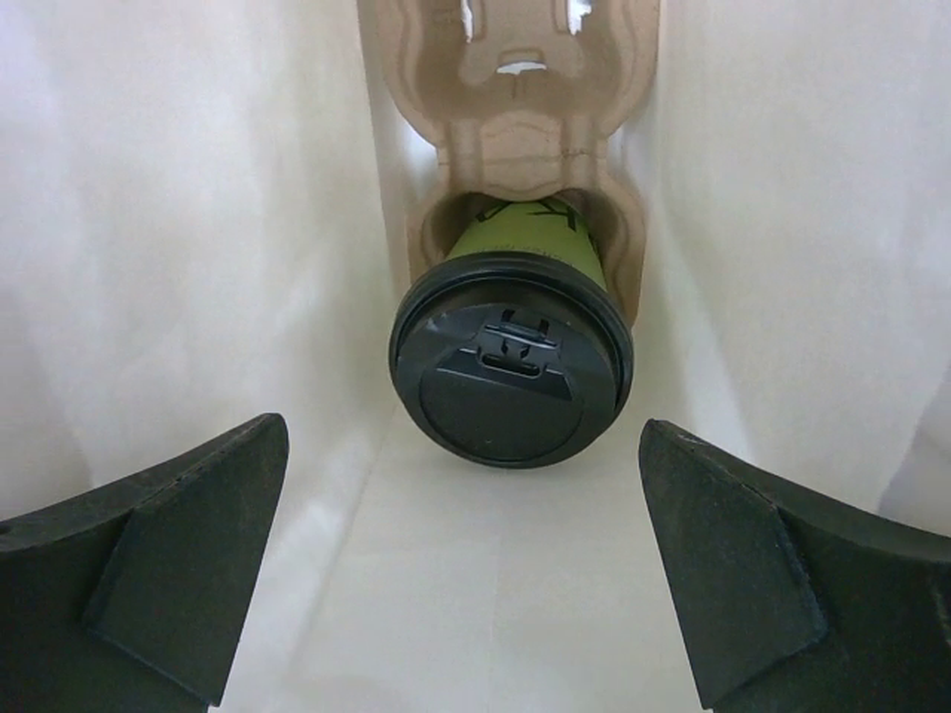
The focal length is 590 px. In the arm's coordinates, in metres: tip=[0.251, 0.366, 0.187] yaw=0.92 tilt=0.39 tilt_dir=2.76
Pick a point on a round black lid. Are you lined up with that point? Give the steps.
Round black lid: at (513, 349)
Where the gripper would land: (484, 319)
Error right in the picture ≈ 0.010 m
Error up in the picture ≈ -0.012 m
Picture right, in the arm's axes = (cos(yaw), sin(yaw)) = (cos(0.92), sin(0.92)) = (0.606, 0.796)
Picture up, in the arm's axes = (-sin(yaw), cos(yaw)) = (-0.796, 0.606)
Move = error right × picture right + error up × picture up = 0.010 × (0.606, 0.796) + (-0.012) × (-0.796, 0.606) = (0.016, 0.001) m
New position = tip + move = (0.251, 0.366) + (0.016, 0.001) = (0.267, 0.367) m
Distance to move = √(0.016² + 0.001²) = 0.016 m
Lined up (within 0.02 m)? 0.016 < 0.02, so yes
